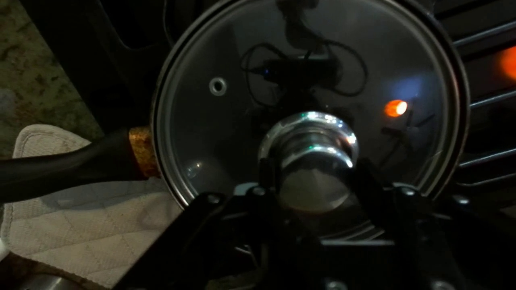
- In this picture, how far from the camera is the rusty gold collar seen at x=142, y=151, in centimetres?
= 19.3
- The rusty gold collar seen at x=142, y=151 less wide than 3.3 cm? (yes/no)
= yes
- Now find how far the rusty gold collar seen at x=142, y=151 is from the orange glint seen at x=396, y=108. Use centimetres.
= 16.5
